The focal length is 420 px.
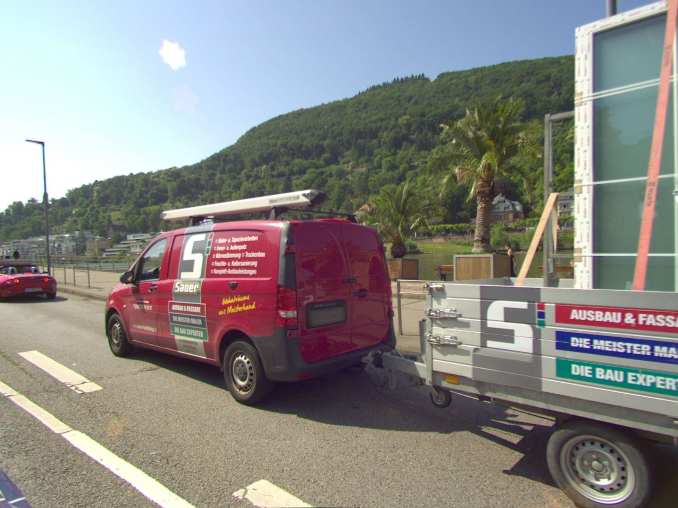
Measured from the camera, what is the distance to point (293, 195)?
4161mm

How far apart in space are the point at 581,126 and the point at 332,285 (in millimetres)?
2387

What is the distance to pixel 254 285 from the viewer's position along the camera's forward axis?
13.2 feet

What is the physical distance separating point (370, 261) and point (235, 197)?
171 cm

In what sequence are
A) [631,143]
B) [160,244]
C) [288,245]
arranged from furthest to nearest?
[160,244], [288,245], [631,143]

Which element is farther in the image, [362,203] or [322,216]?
[362,203]

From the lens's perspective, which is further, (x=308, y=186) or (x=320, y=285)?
(x=308, y=186)

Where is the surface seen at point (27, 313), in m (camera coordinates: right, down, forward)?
(-8.49, 1.57, 11.10)

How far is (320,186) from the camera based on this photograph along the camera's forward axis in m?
3.91

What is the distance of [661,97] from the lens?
3080mm

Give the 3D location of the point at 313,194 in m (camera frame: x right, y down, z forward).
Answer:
(-0.24, -0.54, 3.97)

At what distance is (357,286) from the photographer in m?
4.08

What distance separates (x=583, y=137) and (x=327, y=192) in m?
2.16

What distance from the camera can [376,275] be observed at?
435 cm

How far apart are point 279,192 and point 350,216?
2.52 ft

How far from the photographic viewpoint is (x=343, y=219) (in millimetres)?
4133

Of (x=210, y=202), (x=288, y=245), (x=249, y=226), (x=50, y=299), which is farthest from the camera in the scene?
(x=50, y=299)

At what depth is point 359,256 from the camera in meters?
4.16

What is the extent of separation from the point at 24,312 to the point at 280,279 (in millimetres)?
11014

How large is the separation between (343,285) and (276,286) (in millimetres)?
625

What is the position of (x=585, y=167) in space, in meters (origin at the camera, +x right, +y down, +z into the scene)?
(1.95, -0.67, 3.46)

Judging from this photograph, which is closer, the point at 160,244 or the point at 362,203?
the point at 160,244

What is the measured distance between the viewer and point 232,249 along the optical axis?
4.42 m
